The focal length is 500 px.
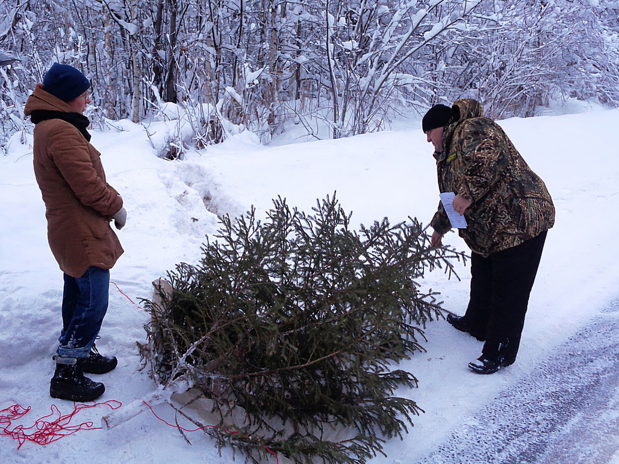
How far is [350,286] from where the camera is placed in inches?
110

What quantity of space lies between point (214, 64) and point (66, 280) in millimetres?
8708

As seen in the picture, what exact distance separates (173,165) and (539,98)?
1271 cm

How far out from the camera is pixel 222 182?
259 inches

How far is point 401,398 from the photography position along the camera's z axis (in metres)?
2.82

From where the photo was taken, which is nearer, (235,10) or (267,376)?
(267,376)

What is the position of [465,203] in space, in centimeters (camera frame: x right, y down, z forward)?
(101, -19, 319)

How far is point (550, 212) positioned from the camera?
3.25 meters

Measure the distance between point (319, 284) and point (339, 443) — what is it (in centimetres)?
86

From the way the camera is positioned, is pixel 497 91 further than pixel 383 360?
Yes

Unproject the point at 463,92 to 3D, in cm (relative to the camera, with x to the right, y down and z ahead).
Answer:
(433, -391, 1391)

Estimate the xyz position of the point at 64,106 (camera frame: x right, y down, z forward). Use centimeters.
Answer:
(-133, -68, 275)

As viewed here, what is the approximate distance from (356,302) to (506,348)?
133cm

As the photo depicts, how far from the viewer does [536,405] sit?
314cm

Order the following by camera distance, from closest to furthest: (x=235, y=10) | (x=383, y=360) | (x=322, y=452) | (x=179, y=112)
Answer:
(x=322, y=452)
(x=383, y=360)
(x=179, y=112)
(x=235, y=10)

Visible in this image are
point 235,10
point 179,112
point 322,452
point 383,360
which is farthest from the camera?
point 235,10

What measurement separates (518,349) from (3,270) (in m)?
4.17

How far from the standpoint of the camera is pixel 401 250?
3003 mm

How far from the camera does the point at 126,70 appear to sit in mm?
12084

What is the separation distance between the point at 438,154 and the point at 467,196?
1.42 feet

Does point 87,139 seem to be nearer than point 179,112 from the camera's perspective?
Yes

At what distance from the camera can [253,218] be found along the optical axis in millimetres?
2948

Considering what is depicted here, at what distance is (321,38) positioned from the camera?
1116 cm
